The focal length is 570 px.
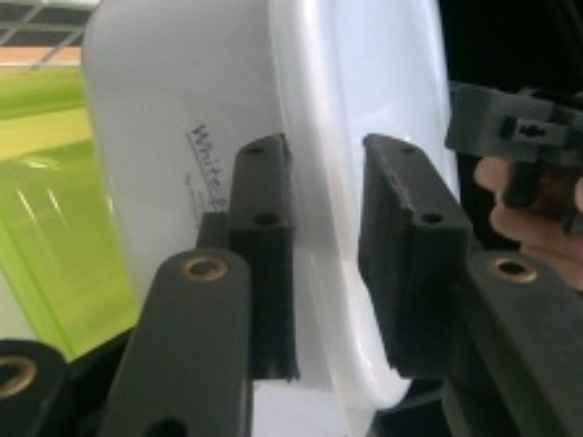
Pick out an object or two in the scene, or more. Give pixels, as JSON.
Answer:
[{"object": "white container", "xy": [179, 92]}]

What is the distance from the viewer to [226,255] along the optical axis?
78 mm

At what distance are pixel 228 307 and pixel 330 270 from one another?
0.043 meters

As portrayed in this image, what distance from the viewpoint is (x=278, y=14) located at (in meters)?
0.105

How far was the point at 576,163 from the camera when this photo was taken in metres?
0.208

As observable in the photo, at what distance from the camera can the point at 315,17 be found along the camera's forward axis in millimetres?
105

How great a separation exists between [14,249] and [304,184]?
0.239ft

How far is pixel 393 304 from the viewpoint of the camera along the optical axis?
8.5 cm

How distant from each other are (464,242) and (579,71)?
122.8cm

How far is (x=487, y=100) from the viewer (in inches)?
7.54

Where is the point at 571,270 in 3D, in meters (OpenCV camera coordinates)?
(0.126, 0.023, 0.257)

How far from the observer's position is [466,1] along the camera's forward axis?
1.168 meters

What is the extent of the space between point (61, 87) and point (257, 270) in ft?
0.365

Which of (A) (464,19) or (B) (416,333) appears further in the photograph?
(A) (464,19)

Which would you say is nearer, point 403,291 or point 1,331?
point 403,291

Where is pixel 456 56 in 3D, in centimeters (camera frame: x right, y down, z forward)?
(35.9, -35.4, 122.4)

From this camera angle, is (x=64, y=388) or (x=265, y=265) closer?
(x=64, y=388)

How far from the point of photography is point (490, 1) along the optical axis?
1.150 m
